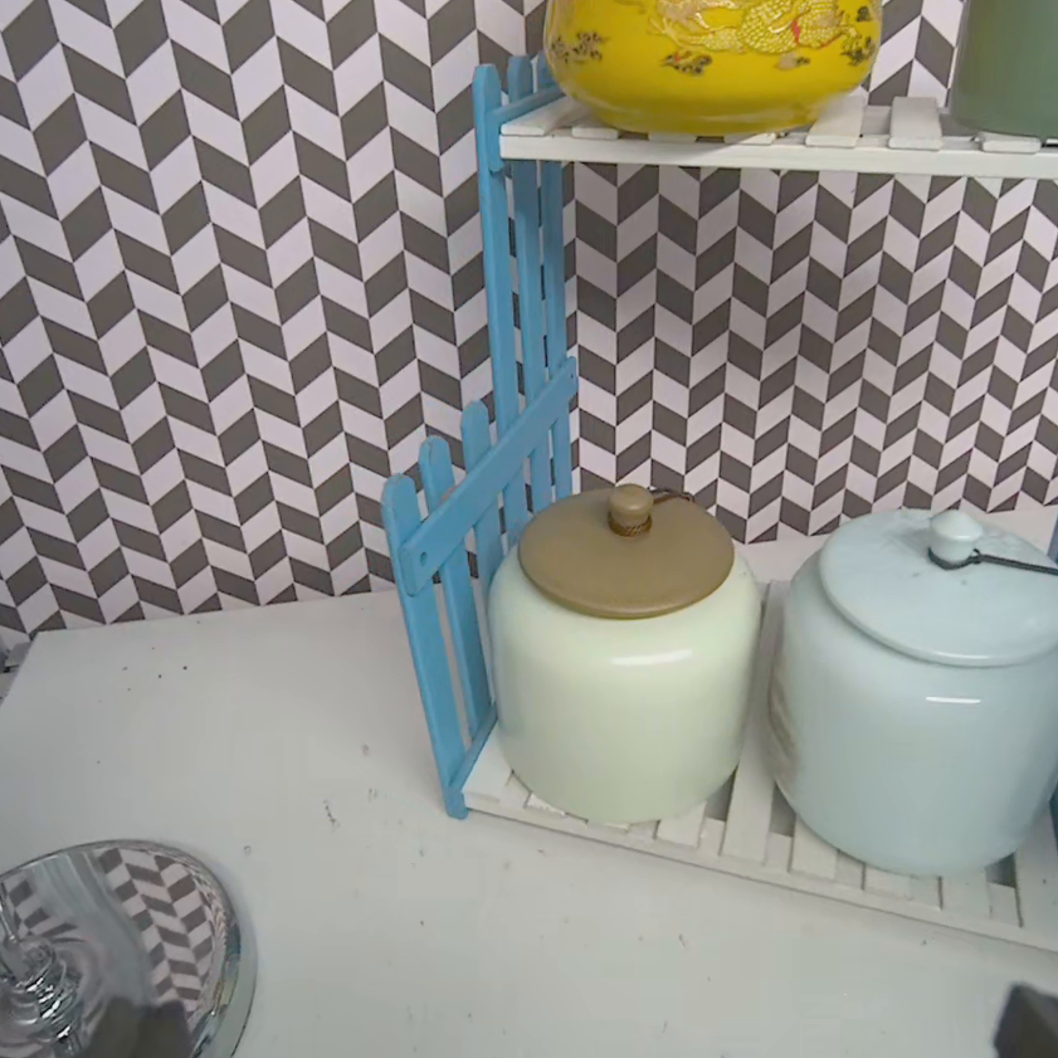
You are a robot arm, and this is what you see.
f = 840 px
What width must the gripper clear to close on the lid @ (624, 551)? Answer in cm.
about 6.2 centimeters
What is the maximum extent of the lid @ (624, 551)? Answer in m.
about 0.099 meters
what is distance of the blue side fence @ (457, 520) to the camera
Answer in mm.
about 376 millimeters
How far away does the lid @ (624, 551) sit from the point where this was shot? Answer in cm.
about 38.8 centimeters
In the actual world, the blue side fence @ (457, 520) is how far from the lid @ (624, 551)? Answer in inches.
about 3.1 inches
